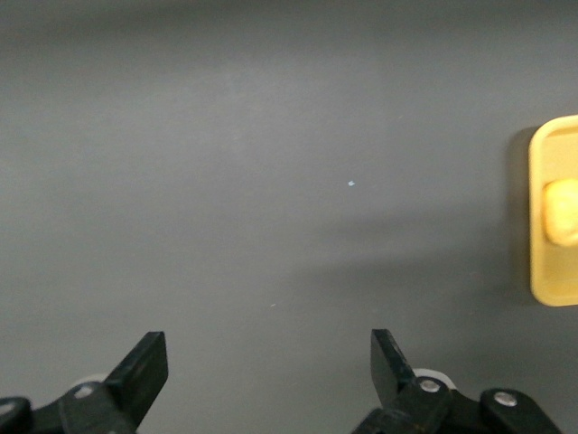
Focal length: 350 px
### Compute the depth of the bare tabletop at (271, 181) in camera coordinates. Report lengths in centimetres. Just the number.
52.1

### Estimate depth: the point at (265, 151). Report lengths in centimetres. Just the number.
51.2

### From the camera, how far is the point at (274, 385) in centimetres? Just the number.
58.7

### For this image, determine the depth of the point at (446, 193). Report lengths in centimetres. Just the number.
50.7

